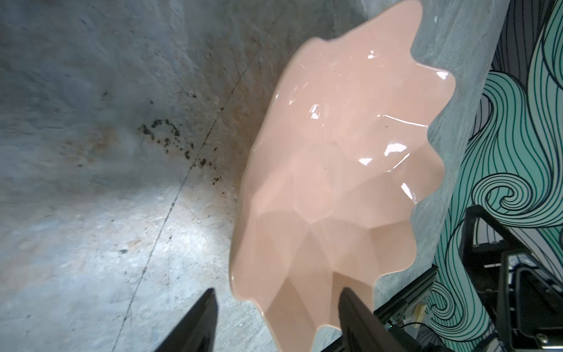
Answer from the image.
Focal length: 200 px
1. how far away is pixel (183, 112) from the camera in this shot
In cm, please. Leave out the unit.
12.8
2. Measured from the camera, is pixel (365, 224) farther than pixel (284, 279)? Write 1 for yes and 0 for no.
1
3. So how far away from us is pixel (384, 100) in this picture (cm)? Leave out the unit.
19.8
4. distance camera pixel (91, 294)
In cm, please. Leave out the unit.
11.9
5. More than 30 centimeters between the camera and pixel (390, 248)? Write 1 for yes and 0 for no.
0
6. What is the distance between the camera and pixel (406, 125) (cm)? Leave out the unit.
21.7
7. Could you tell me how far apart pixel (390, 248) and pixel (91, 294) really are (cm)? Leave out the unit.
27.0
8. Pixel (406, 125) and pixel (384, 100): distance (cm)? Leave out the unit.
4.2
